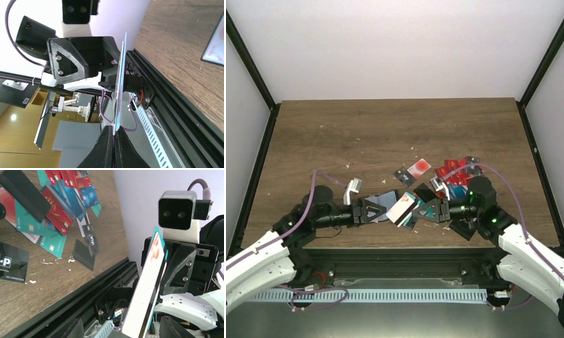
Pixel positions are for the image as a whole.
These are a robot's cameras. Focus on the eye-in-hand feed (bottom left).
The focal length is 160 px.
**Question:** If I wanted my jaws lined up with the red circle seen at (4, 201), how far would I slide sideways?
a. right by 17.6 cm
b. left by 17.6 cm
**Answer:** b

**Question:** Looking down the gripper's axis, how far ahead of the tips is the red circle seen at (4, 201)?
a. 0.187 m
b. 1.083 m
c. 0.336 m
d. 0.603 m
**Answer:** a

